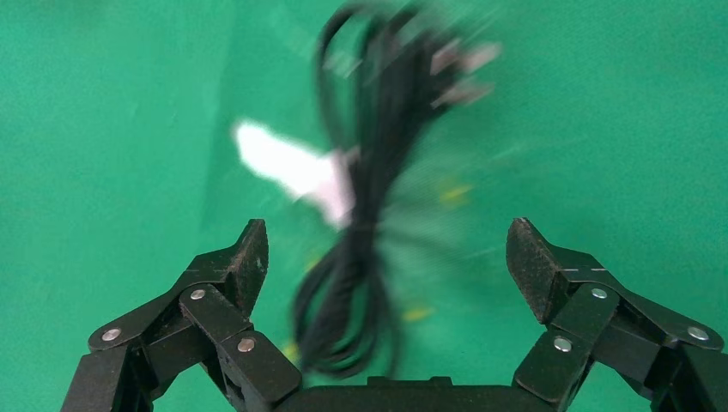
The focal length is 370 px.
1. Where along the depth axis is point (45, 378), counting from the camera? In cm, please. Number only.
36.1
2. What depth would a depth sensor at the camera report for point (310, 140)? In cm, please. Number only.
20.9
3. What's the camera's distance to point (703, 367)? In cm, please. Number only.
8.1
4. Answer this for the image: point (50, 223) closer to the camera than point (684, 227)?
no
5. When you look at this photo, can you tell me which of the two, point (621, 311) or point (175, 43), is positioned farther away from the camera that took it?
point (175, 43)
